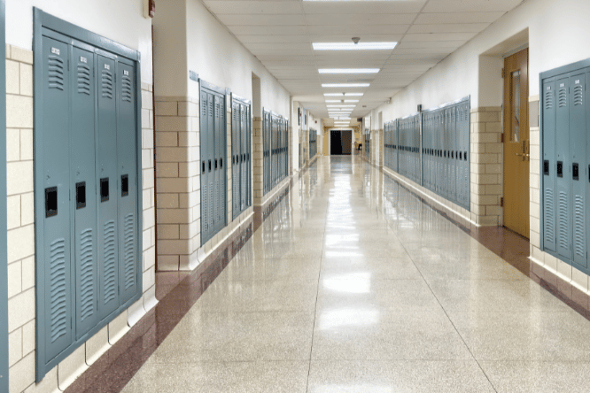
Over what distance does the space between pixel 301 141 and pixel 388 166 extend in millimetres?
4117

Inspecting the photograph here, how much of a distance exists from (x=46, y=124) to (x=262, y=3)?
415 centimetres

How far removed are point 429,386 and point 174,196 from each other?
375 cm

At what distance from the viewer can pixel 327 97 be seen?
20982 millimetres

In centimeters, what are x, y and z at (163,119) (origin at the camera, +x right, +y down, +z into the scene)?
(-125, -74, 623)

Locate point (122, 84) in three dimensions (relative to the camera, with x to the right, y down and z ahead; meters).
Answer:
(-1.08, -0.70, 4.13)

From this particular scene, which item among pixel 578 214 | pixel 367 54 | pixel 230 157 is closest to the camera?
pixel 578 214

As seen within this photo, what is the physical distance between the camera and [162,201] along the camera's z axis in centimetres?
628

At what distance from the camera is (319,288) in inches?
209

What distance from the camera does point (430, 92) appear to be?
13.2 m

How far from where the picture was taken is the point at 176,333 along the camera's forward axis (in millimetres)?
4141

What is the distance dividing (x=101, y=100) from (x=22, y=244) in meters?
1.17

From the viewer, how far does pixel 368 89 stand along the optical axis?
58.7 feet

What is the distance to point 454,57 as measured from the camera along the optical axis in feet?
34.4

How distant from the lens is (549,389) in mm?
3038

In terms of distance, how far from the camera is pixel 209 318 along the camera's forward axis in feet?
14.7

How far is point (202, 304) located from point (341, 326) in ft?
3.98

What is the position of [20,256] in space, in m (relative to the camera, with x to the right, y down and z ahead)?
(-1.18, 0.26, 2.83)

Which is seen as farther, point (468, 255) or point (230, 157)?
point (230, 157)

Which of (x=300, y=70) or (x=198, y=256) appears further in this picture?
(x=300, y=70)

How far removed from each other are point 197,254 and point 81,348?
3.02 m

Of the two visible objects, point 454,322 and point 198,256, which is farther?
point 198,256

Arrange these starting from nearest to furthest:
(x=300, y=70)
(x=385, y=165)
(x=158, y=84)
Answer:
(x=158, y=84) < (x=300, y=70) < (x=385, y=165)
